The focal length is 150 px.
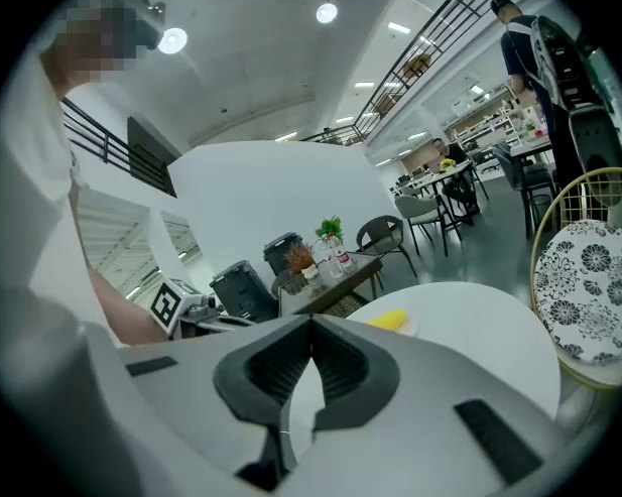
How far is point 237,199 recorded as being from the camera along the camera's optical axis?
100.49 inches

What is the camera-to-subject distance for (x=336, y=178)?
2.917m

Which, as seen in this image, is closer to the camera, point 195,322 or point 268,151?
point 195,322

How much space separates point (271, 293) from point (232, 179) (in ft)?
7.204

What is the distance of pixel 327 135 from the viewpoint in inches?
190.00

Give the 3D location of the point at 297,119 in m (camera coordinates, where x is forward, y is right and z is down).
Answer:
(5.121, -0.559, -5.314)

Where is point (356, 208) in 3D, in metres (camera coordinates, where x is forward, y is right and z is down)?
(2.960, 0.921, -0.819)

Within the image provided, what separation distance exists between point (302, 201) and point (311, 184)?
378 millimetres

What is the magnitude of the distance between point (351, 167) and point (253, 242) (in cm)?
254.8

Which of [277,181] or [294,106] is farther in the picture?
[294,106]

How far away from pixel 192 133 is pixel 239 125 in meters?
1.804

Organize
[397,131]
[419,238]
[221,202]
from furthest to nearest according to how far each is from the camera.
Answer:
[397,131], [221,202], [419,238]

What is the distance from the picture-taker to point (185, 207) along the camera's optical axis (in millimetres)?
2385

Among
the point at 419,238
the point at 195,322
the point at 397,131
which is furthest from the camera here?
the point at 397,131

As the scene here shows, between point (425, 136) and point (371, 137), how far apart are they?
1753 mm

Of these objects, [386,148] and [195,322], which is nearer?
[195,322]

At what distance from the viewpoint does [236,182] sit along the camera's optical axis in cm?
255.8

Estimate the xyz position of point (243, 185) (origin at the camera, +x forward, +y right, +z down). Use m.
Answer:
(2.579, -1.259, -1.156)

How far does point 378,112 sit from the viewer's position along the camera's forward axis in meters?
3.845

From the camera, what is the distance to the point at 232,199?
2.536 meters

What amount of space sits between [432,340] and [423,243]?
7.231 feet

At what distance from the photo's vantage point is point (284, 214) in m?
2.689

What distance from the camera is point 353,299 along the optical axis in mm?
1147
